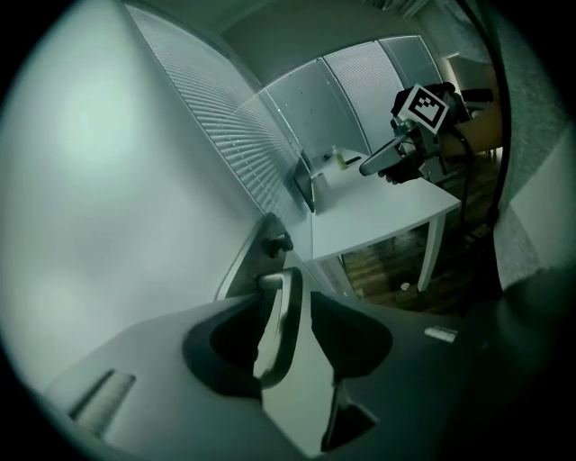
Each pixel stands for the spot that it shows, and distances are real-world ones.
Measured point to point, point [307, 115] and point [172, 212] are 255 cm apart.
The distance from the camera to point [307, 115] is 185 cm.
From the lens, point [172, 212] is about 15 cm away.
The vector from point [373, 122] to point [347, 218] has a length of 246 cm.
Point [332, 239] is at a depth of 50 cm.
